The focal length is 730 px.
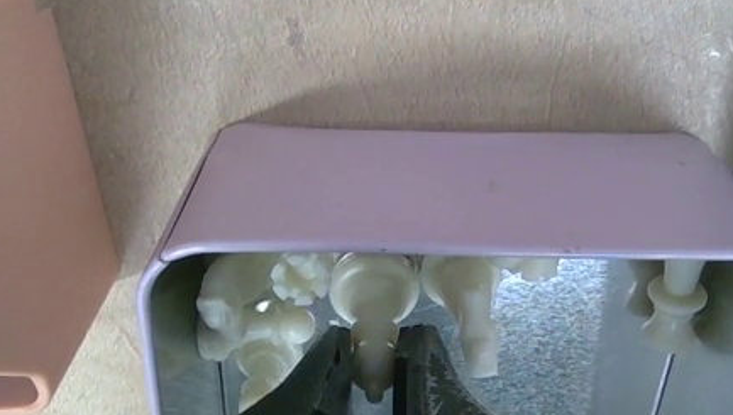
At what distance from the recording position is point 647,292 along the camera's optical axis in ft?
0.554

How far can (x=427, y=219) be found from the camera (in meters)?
0.115

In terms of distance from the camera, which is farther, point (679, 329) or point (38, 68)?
point (679, 329)

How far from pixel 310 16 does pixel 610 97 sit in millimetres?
64

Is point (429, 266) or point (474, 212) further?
point (429, 266)

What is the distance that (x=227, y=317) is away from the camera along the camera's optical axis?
0.135 metres

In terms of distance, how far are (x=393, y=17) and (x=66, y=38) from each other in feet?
0.209

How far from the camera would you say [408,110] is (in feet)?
0.501

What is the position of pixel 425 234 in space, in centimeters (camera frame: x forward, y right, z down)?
(11.1, 0.9, 0.4)

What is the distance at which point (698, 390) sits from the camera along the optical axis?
16.4 cm

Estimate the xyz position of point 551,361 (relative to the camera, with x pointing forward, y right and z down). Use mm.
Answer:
(179, 47, 39)

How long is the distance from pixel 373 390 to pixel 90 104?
0.082 metres

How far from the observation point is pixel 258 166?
5.24 inches

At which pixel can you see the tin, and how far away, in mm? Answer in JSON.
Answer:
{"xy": [468, 192], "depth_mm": 124}

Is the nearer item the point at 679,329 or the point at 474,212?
the point at 474,212

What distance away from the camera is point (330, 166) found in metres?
0.133

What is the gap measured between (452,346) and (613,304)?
40 millimetres

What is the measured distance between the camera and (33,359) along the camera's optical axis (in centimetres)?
12.8
